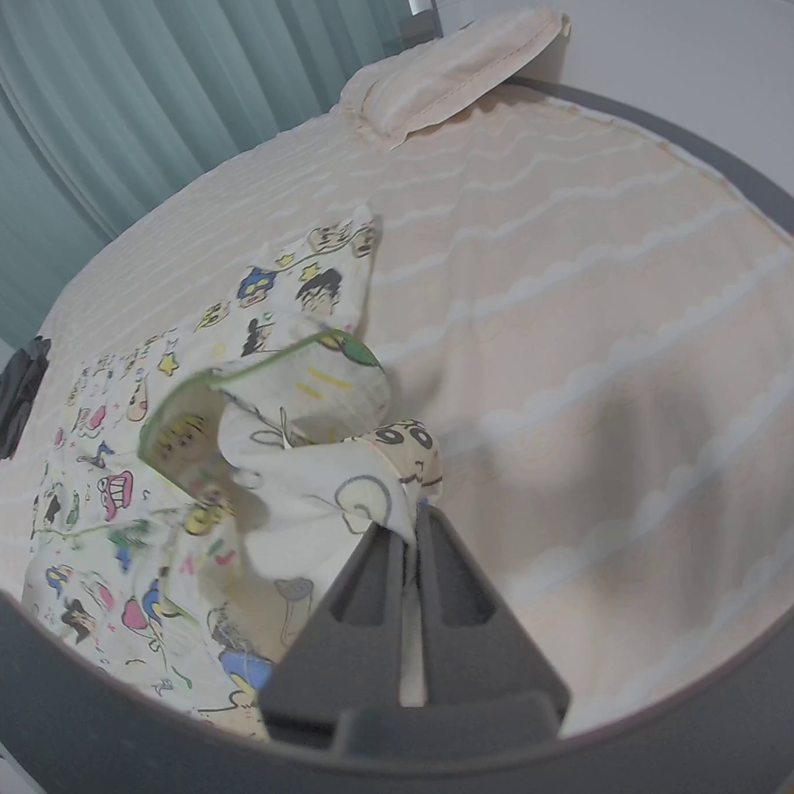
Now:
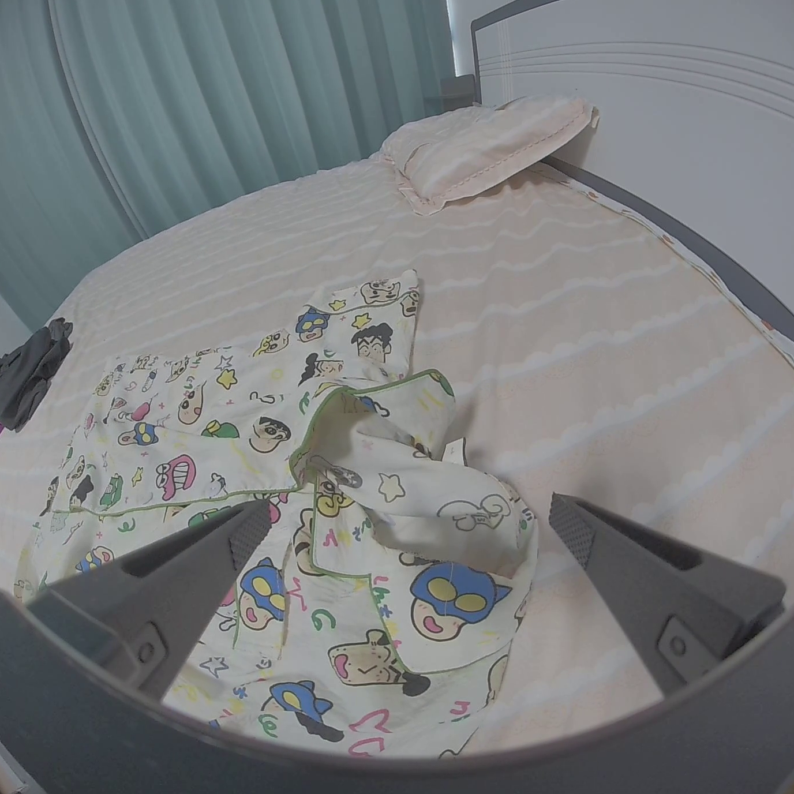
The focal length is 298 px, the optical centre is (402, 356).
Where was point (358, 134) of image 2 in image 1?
[317, 91]
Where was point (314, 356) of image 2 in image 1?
[254, 322]
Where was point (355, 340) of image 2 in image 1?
[300, 295]
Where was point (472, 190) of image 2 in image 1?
[437, 117]
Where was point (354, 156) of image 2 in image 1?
[314, 113]
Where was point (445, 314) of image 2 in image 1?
[407, 249]
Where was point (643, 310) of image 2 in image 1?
[651, 219]
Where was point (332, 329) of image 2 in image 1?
[277, 288]
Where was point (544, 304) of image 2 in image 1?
[528, 222]
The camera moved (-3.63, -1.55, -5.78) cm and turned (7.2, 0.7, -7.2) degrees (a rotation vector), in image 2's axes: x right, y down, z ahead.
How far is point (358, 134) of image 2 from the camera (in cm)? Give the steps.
Same point in image 1: (317, 91)
Lens distortion: too large to triangulate
Depth ~ 120.1 cm
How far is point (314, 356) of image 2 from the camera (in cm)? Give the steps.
Same point in image 1: (254, 322)
Lens distortion: too large to triangulate
Depth ~ 30.0 cm
